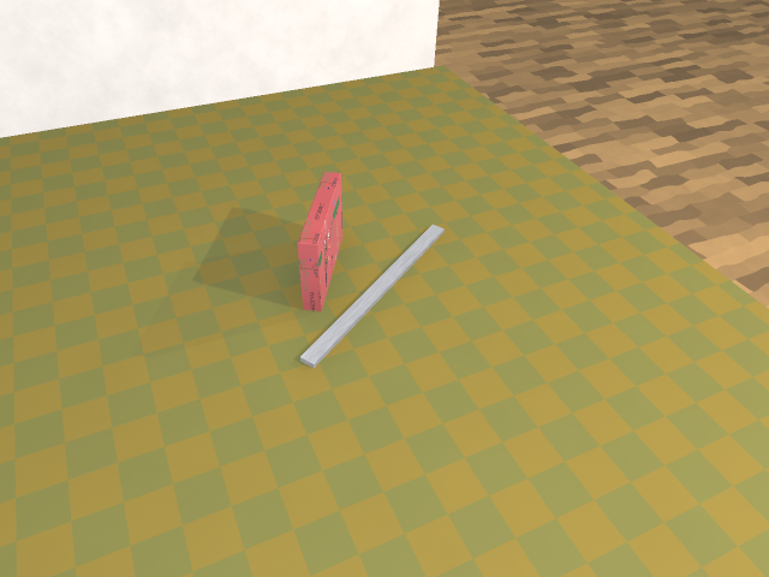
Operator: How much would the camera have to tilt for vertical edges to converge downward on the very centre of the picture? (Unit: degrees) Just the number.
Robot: 48
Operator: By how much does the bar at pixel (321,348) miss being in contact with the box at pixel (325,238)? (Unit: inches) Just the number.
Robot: 0.8
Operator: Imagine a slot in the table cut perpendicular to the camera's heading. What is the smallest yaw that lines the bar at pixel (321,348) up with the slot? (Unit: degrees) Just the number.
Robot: 58
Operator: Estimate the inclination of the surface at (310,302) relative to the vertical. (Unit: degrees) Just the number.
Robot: 0
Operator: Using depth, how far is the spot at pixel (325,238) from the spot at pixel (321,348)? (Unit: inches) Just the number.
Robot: 3.8
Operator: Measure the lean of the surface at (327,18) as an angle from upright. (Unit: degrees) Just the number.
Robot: 0
